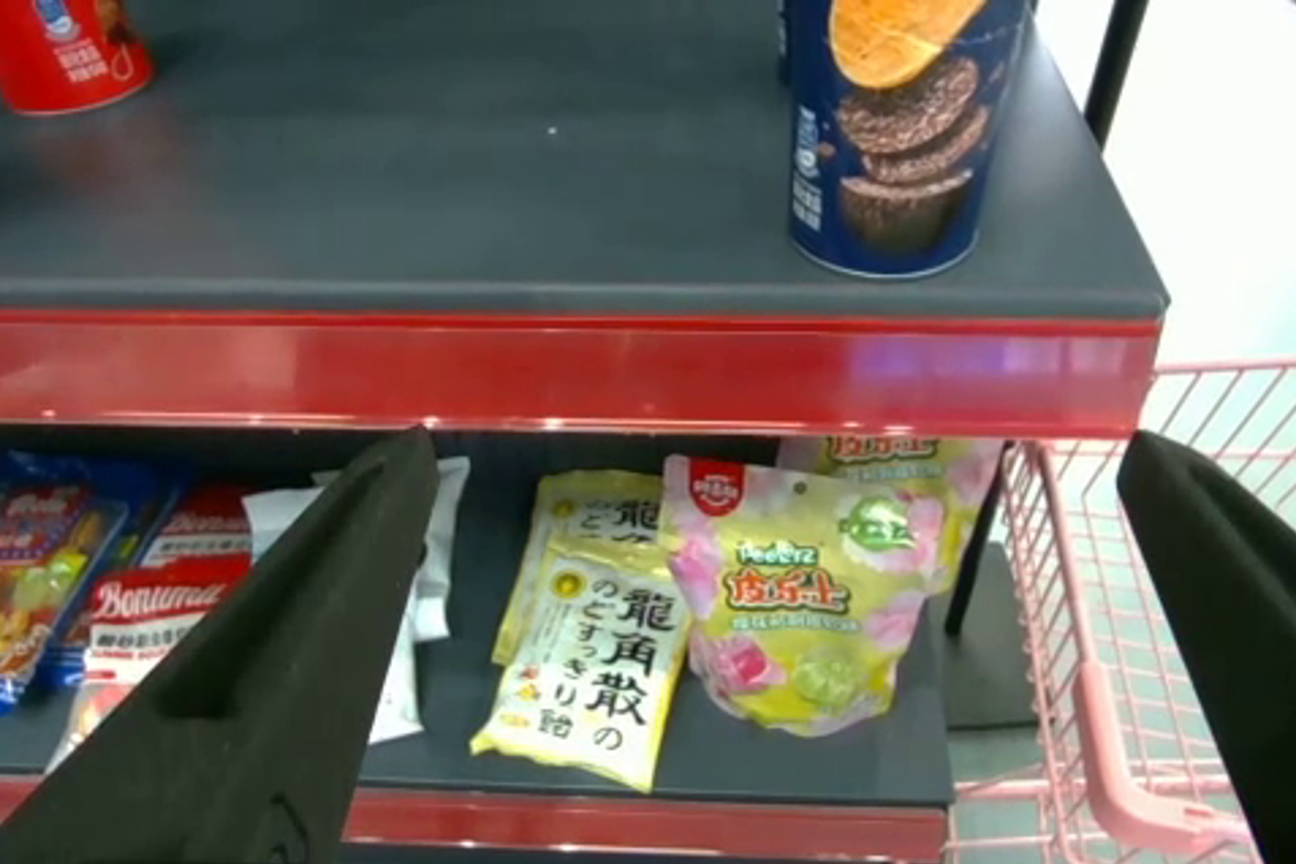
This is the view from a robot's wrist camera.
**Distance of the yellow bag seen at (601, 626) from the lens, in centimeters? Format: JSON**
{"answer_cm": 66.2}

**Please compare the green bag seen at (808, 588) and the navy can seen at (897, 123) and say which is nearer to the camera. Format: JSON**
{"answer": "navy can"}

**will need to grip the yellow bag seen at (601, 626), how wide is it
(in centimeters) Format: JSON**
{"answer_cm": 12.0}

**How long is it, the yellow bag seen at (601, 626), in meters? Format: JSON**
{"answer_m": 0.172}

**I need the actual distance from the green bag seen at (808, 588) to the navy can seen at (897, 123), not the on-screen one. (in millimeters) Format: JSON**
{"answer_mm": 336}

